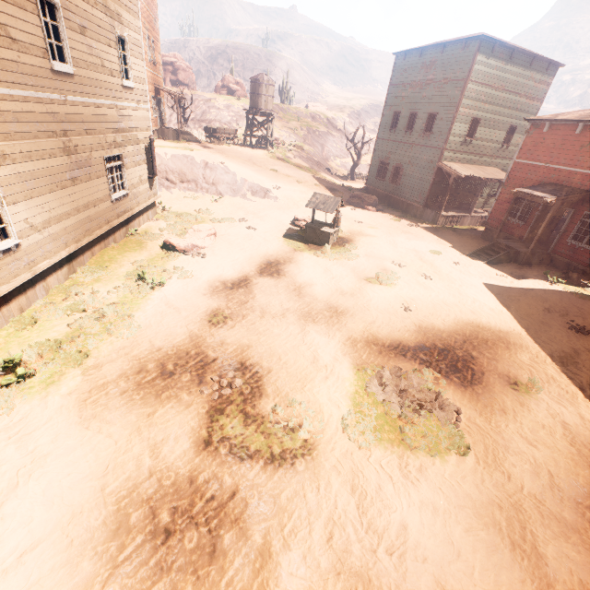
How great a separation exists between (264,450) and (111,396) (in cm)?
332

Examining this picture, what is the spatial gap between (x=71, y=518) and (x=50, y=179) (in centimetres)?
835

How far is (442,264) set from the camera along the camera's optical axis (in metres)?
14.8

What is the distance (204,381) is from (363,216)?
18.7 m

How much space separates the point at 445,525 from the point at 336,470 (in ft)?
6.09

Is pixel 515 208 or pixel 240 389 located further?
pixel 515 208

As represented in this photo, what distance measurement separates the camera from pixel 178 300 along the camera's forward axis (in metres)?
9.27

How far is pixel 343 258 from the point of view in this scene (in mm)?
13945

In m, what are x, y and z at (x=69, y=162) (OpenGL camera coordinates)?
(-6.76, 3.97, -8.85)

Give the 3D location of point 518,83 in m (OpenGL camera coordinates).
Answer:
(15.36, 14.53, -20.27)

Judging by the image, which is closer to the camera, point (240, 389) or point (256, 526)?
point (256, 526)

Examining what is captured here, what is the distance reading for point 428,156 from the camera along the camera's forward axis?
865 inches

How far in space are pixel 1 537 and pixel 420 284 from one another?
42.9 feet

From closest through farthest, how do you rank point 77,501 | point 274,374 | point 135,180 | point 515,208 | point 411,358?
point 77,501 → point 274,374 → point 411,358 → point 135,180 → point 515,208

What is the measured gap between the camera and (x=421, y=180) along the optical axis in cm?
2267

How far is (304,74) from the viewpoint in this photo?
72.4 meters

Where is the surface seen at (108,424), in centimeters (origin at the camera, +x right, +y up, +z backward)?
(-347, -240, -548)

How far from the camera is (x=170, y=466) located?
500cm

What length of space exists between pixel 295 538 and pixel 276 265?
943 cm

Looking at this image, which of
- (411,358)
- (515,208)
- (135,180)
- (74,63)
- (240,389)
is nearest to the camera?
(240,389)

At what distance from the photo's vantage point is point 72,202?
9.16m

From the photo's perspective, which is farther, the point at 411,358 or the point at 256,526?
the point at 411,358

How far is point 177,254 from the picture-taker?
11984 mm
